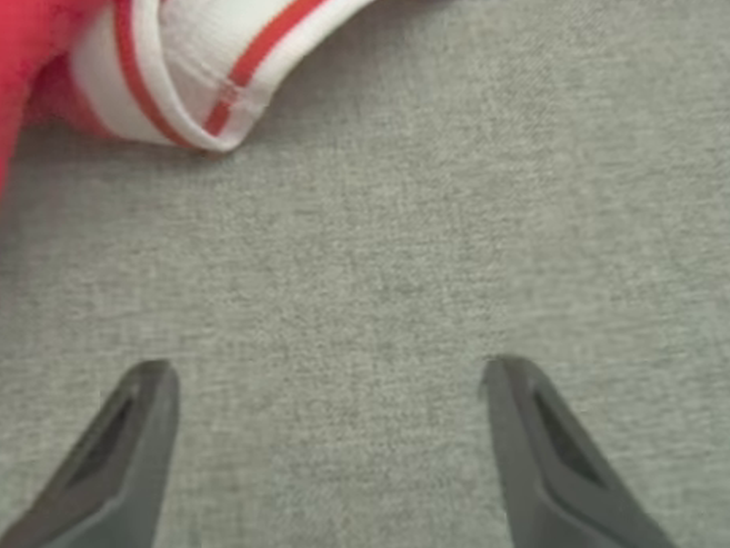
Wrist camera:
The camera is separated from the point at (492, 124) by 0.144 m.
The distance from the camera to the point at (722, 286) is 0.130 m.
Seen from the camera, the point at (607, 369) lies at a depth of 0.123 m.
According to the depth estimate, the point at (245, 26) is 0.125 m from the camera.
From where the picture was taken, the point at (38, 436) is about 0.115 m away.
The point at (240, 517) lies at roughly 0.112 m from the camera.
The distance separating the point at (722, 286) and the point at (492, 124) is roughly 0.047 m.
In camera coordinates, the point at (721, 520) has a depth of 0.114 m.
